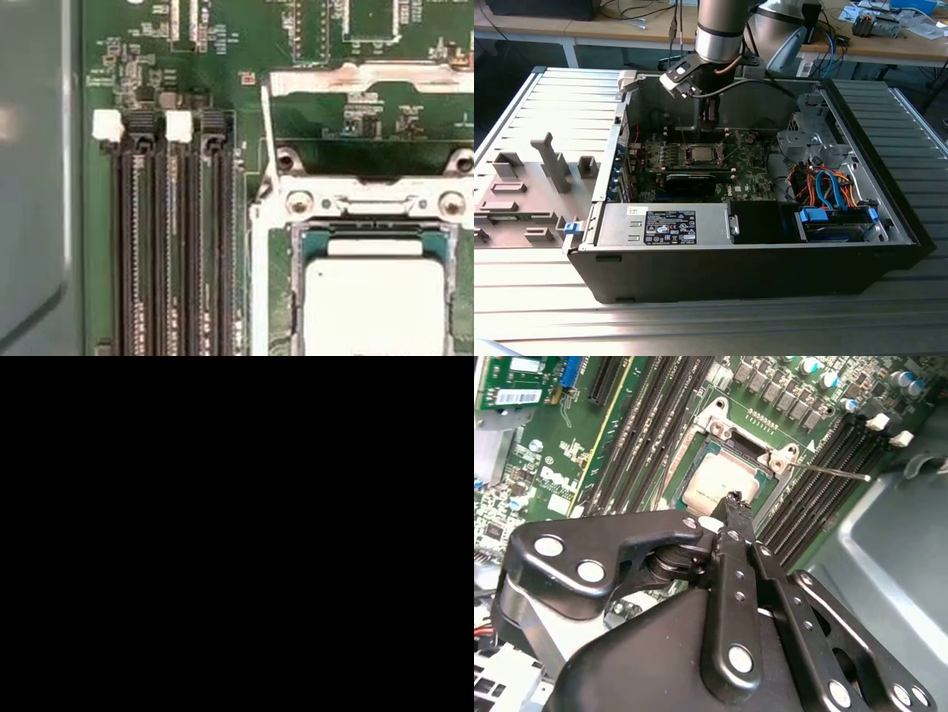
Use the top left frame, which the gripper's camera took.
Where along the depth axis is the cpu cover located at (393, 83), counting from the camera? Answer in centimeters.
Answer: It's about 19.4 centimeters away.
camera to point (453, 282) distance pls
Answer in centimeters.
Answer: It's 20.4 centimeters away.
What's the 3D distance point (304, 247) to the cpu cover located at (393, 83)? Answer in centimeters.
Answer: About 5.6 centimeters, straight-line.
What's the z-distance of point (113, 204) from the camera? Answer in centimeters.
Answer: 21.3 centimeters.
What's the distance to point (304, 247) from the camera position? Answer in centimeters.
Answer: Maybe 20.5 centimeters.
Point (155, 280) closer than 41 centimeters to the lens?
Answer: yes
